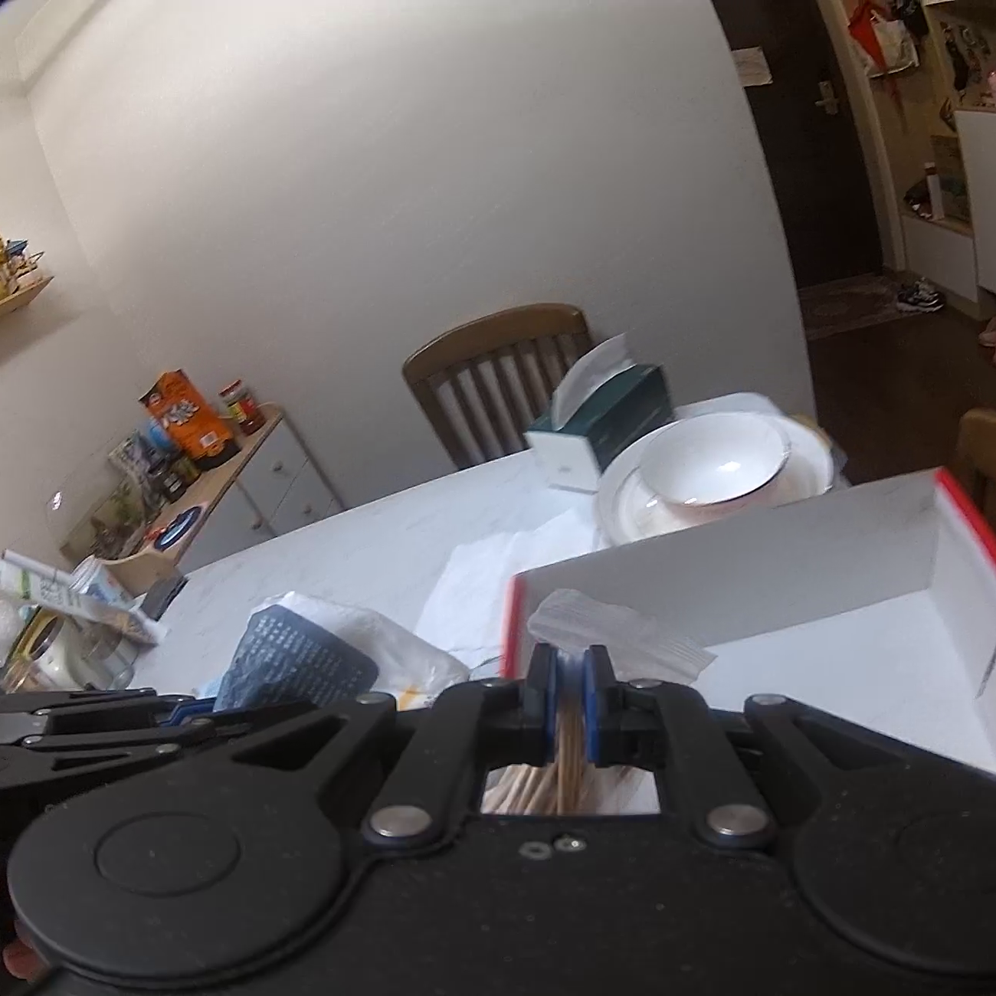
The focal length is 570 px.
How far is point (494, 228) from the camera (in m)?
1.10
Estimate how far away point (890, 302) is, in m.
2.30
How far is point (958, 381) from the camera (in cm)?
170.8
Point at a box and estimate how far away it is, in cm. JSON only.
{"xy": [628, 406], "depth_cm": 57.5}
